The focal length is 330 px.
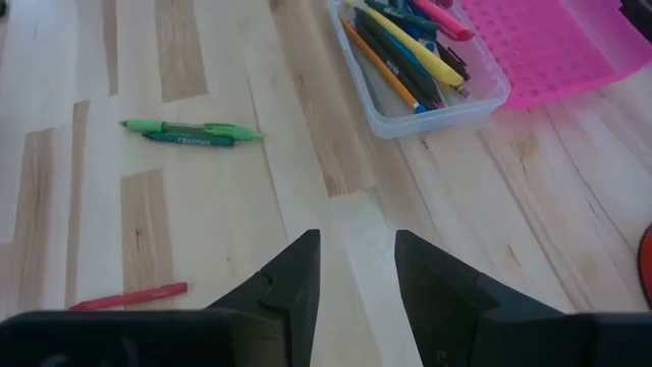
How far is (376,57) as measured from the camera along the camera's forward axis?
1.137ft

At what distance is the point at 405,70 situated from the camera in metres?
0.332

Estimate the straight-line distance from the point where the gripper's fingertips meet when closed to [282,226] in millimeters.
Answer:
178

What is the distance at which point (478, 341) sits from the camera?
0.059 meters

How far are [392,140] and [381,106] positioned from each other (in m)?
0.040

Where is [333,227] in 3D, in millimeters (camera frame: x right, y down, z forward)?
(5, 34, 279)

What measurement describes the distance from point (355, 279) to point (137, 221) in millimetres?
190

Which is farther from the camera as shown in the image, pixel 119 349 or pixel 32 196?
pixel 32 196

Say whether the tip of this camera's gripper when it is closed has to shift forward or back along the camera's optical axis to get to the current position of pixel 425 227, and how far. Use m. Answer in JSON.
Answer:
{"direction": "forward", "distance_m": 0.170}

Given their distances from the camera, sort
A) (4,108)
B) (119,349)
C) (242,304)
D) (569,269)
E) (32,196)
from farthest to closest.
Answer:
(4,108)
(32,196)
(569,269)
(242,304)
(119,349)

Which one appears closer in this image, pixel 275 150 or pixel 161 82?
pixel 275 150

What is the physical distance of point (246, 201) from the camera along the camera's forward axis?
28.9 centimetres

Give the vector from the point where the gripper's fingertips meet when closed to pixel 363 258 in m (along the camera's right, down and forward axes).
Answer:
(0.019, 0.039, 0.159)

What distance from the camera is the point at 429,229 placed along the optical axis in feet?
0.915

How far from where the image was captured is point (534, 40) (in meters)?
0.360

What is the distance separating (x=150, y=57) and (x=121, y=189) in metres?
0.159

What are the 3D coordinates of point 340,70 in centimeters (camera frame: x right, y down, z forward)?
(1.4, -12.4, 35.3)

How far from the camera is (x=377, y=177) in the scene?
0.299 metres

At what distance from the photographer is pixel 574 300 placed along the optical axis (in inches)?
10.03

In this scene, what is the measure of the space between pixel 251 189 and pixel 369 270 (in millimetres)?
124

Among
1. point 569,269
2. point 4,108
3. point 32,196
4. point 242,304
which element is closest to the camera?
point 242,304

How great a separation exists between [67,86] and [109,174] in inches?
5.02

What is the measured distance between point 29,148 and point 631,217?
0.551m

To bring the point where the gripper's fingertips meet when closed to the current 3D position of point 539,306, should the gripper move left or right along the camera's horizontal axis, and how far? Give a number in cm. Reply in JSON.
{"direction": "right", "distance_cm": 2.9}

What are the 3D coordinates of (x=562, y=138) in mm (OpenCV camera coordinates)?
(229, -47, 318)

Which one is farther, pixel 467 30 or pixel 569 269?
pixel 467 30

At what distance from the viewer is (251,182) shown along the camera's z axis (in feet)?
0.973
